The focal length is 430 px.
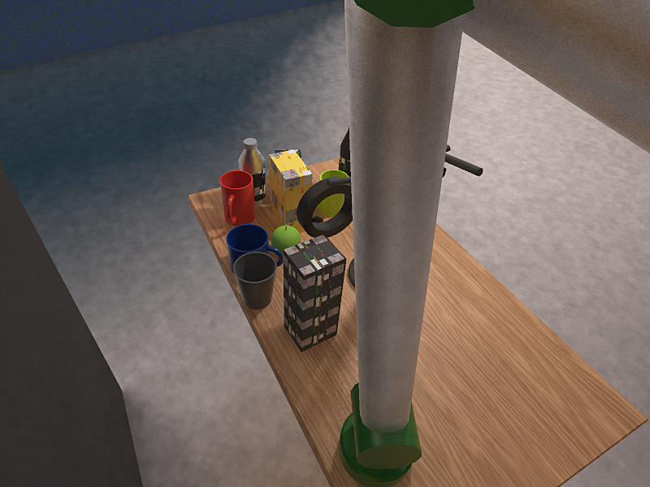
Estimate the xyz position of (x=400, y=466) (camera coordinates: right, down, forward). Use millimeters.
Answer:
(101, 300, 581)

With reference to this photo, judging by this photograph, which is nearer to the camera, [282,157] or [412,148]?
[412,148]

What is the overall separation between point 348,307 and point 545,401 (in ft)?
1.233

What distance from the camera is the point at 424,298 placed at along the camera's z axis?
382 mm

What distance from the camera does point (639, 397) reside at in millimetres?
1541

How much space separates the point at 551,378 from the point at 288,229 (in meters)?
0.570

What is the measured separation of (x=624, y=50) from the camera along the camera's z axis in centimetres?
18.1

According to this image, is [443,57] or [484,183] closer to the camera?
[443,57]

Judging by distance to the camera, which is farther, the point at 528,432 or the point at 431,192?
the point at 528,432

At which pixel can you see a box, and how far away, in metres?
(288, 187), 0.899 metres

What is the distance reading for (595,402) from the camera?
73.2 centimetres

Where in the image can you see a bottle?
(254, 168)

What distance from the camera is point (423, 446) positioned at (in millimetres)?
662

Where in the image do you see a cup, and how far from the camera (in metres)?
(255, 272), 0.847 metres

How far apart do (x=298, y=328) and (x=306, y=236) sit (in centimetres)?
30.4

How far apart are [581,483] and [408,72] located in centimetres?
155.2

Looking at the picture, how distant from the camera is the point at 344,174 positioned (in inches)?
40.83

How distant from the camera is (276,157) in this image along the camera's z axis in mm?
941

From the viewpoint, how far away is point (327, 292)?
2.277 feet

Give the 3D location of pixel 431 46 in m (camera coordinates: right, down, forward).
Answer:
(0.055, -0.101, 0.221)
